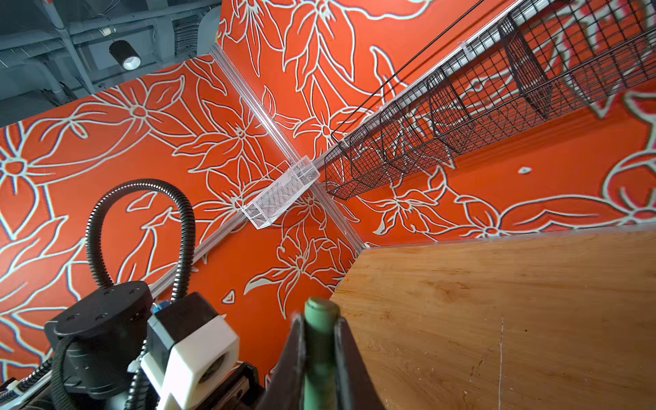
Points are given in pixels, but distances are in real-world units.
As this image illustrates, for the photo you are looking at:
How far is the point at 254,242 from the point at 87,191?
463 mm

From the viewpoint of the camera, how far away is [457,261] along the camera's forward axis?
1.899 ft

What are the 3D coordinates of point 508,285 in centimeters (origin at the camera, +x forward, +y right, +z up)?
(44.6, 36.7, -15.8)

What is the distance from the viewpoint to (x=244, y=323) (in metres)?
0.727

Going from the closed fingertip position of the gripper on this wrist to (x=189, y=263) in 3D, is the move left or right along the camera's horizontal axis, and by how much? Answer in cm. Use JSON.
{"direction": "left", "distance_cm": 10.1}

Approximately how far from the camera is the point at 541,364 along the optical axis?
32.9 centimetres

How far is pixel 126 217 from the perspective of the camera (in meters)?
0.640

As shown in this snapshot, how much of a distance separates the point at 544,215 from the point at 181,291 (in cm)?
66.1

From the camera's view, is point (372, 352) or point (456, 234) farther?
point (456, 234)

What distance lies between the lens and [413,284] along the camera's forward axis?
0.617 m

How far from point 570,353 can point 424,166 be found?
400 millimetres

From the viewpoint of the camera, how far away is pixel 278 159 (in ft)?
3.012

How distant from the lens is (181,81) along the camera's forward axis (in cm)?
79.1

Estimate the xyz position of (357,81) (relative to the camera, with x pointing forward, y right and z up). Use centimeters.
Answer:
(58.4, 9.4, 27.8)

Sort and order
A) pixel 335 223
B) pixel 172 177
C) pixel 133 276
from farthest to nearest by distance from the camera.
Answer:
1. pixel 335 223
2. pixel 172 177
3. pixel 133 276

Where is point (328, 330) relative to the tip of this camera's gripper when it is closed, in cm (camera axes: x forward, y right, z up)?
(-1.0, 0.4, 0.5)

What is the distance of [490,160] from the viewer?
49.7cm

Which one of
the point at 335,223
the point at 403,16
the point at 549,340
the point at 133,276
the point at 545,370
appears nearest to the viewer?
the point at 545,370

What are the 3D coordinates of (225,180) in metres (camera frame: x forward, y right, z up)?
(0.795, -0.329, 0.059)

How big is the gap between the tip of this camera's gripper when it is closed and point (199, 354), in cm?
7.5

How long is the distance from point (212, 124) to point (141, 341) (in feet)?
2.499

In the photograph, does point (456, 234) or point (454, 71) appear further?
point (456, 234)

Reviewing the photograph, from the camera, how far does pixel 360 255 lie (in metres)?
0.935

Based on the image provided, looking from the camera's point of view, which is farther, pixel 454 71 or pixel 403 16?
pixel 403 16

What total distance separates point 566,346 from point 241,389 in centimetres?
44.1

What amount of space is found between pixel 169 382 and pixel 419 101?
1.853 ft

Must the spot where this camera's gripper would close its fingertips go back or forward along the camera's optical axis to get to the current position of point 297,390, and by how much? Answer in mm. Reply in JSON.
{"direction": "back", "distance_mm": 33}
